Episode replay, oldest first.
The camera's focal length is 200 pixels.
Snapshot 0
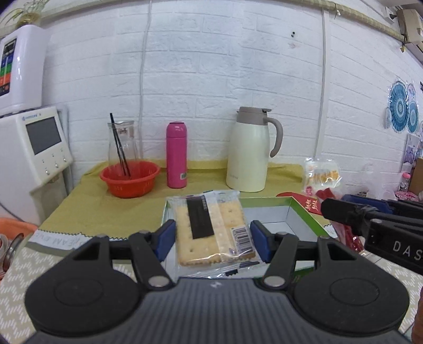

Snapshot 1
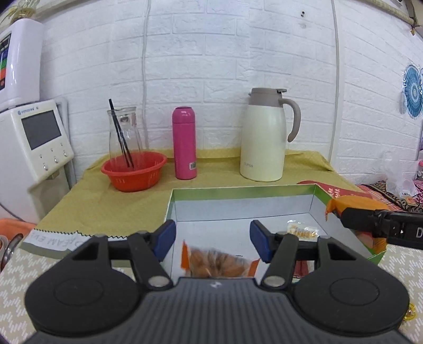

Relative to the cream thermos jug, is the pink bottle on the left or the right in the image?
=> left
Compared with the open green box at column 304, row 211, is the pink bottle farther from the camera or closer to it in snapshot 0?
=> farther
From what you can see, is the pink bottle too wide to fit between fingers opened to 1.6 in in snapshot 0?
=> yes
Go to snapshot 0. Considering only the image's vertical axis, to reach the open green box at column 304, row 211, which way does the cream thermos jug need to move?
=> down
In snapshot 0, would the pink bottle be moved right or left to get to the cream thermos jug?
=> right
